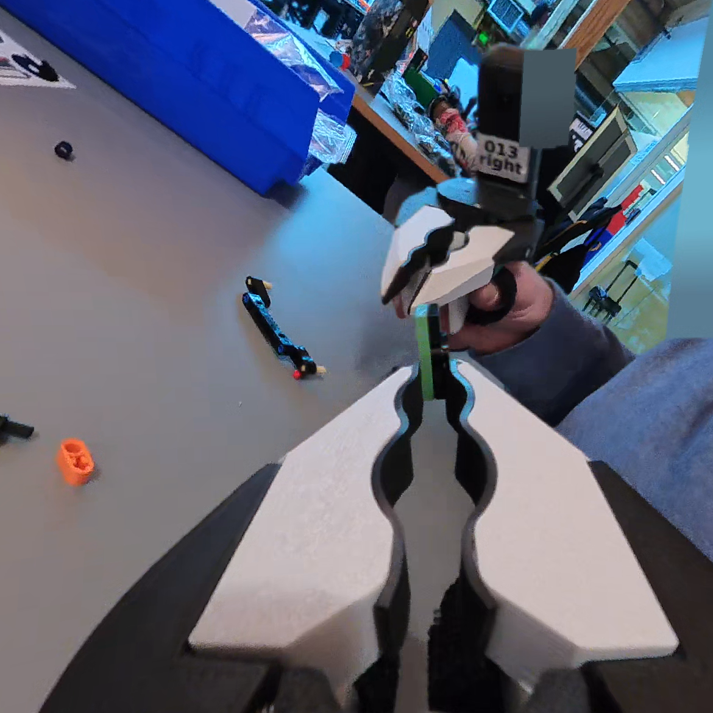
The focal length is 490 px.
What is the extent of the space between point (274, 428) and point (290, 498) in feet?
0.594

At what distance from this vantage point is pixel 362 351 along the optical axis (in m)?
0.382

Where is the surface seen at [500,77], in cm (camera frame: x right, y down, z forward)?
(9.1, -16.5, 31.0)

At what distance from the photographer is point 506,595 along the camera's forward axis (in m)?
0.063

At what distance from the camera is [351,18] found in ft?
18.206

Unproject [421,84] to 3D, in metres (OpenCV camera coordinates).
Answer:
(0.360, -1.331, 2.634)

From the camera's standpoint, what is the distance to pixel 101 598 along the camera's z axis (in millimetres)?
162

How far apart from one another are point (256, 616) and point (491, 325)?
328 mm

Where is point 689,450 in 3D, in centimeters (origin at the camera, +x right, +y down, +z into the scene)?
(17.7, 5.0, 23.1)

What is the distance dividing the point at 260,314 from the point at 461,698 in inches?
9.38

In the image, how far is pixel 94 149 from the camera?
376 millimetres

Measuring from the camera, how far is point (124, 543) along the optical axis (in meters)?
0.180

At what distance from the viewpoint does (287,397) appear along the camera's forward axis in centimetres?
29.0

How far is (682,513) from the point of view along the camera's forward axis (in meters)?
0.202

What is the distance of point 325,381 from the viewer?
1.062 feet
